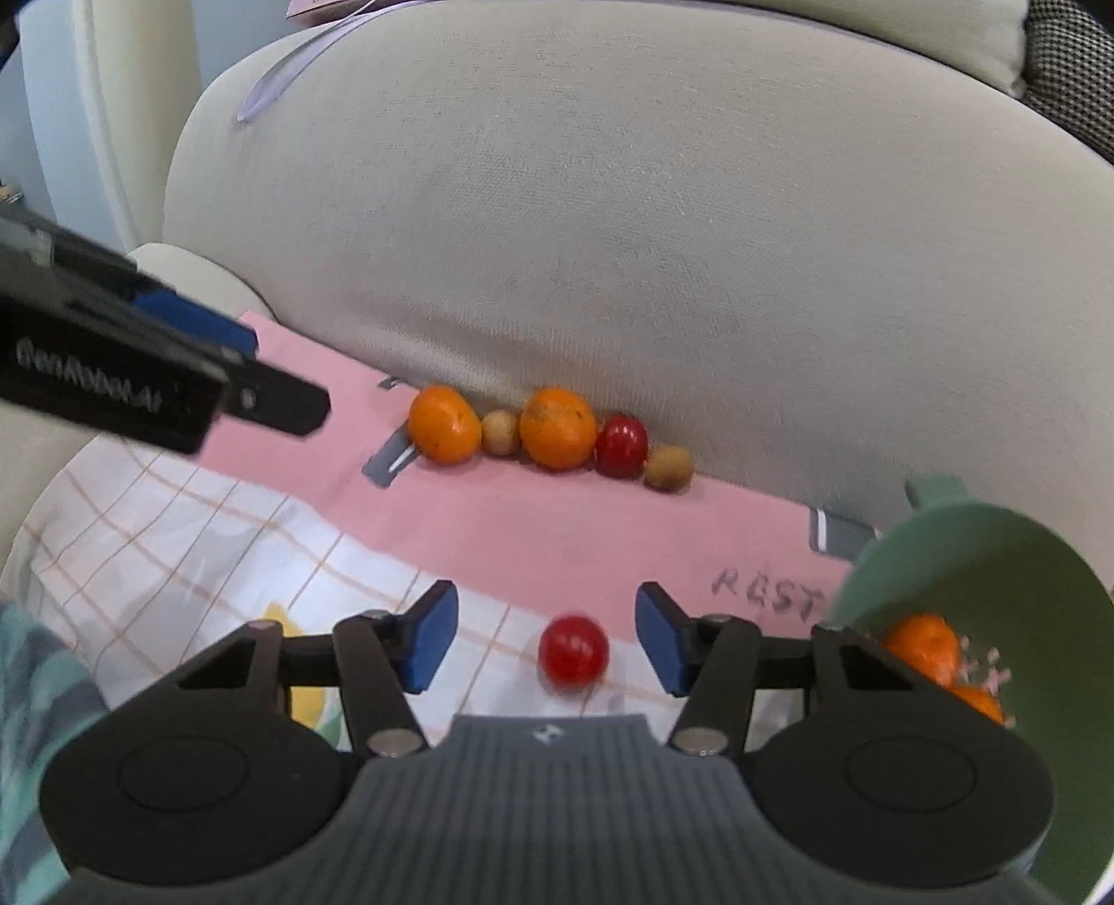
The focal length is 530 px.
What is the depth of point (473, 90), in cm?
25.6
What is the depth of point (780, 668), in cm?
8.8
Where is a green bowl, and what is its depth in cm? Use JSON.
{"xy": [989, 557], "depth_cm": 17.8}
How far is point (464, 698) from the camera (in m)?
0.21
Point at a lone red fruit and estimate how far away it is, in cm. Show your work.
Pixel: (574, 653)
Edges: (537, 654), (610, 654)
Size in pixels = 610 - 537 = 73 px
Physical size ≈ 3.0 cm
Distance = focal length × physical size / size in pixels = 530 × 3.0 / 73 = 21.8 cm
